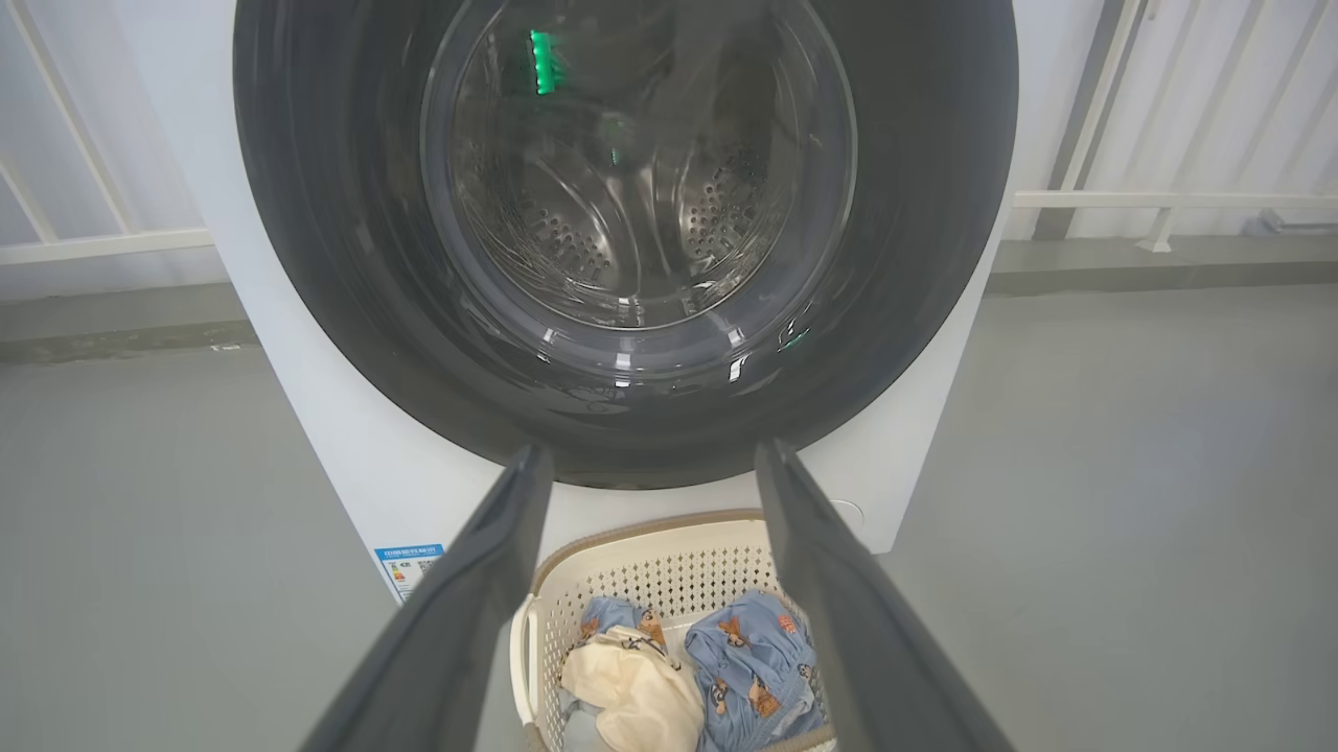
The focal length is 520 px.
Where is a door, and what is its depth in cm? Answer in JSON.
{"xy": [639, 346], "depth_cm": 44.8}
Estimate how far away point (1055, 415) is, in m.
0.877
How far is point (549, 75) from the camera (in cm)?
34.3
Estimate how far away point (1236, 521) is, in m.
0.659
